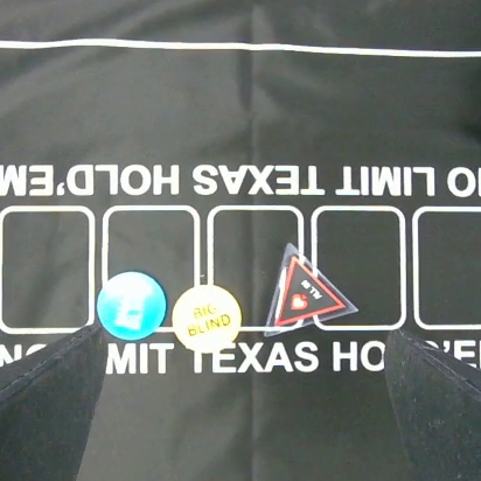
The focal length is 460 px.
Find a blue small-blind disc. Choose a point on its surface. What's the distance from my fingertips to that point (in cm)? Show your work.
Where the fingertips would meet: at (245, 336), depth ≈ 14.9 cm
Blue small-blind disc: at (131, 304), depth ≈ 34.1 cm
Forward = object depth - fingertip depth = 34.1 - 14.9 = 19.2 cm
Right of the fingertips ≈ -8.8 cm
Down from the fingertips ≈ 0.0 cm
Total distance = sqrt(forward^2 + right^2 + down^2) = sqrt(19.2^2 + (-8.8)^2 + 0.0^2) = 21.1 cm
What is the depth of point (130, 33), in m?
0.349
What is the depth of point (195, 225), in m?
0.347
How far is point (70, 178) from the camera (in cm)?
34.4
